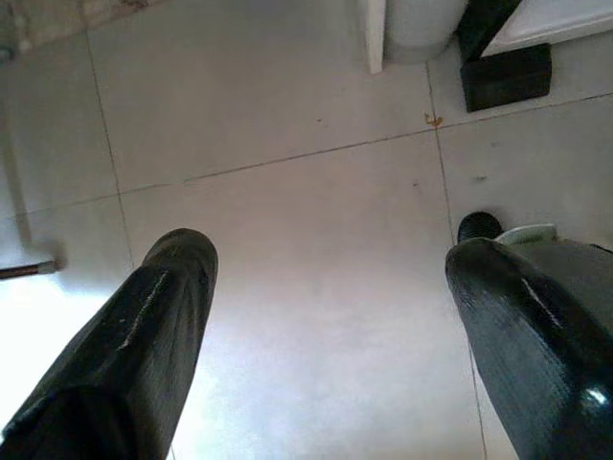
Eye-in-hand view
[request] Looking at this photo, what's the depth of the spot at (389, 377) (cm)?
[reply] 66.9 centimeters
[request] Please tell me the depth of the spot at (476, 168) as seen from the camera. Report lengths in cm.
[reply] 61.1 centimeters
[request] Which object lies further away from the lens, the spot at (488, 80) or the spot at (381, 416)?
[reply] the spot at (381, 416)
[request] What's the distance from my viewpoint to the spot at (506, 403) (cm)?
[reply] 7.8 centimeters
